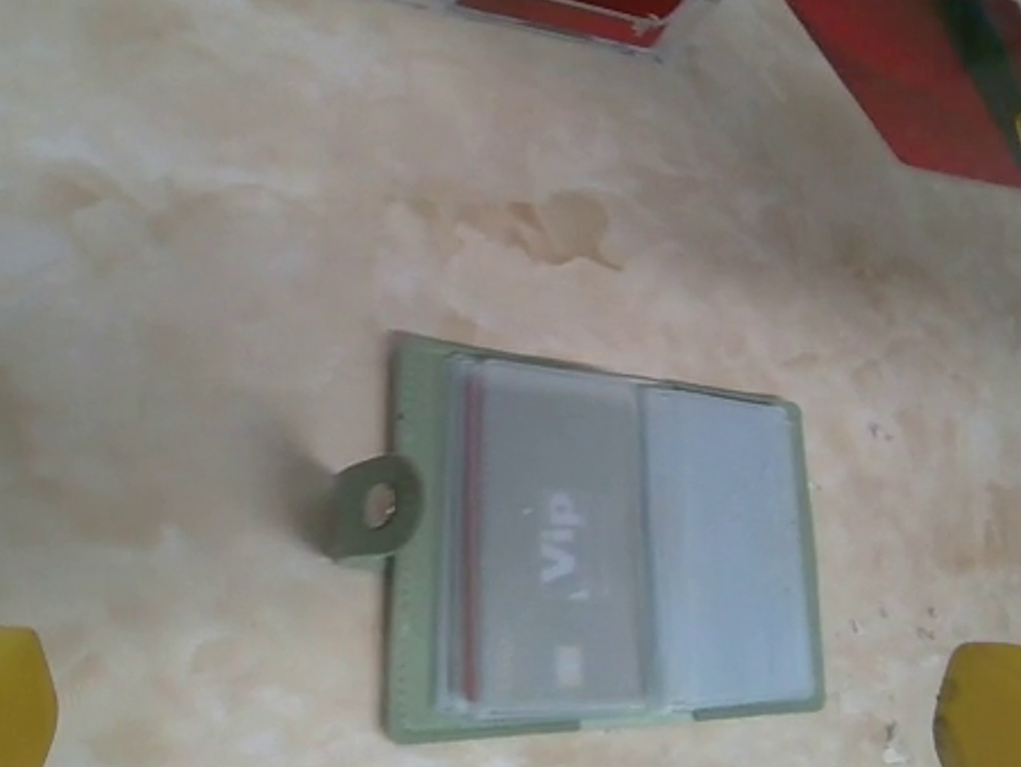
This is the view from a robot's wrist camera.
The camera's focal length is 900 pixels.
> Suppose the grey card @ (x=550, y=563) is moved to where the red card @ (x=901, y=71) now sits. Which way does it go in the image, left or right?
Right
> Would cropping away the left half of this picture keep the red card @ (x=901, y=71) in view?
Yes
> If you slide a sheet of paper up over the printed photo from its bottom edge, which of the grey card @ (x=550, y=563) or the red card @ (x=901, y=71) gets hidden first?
The grey card
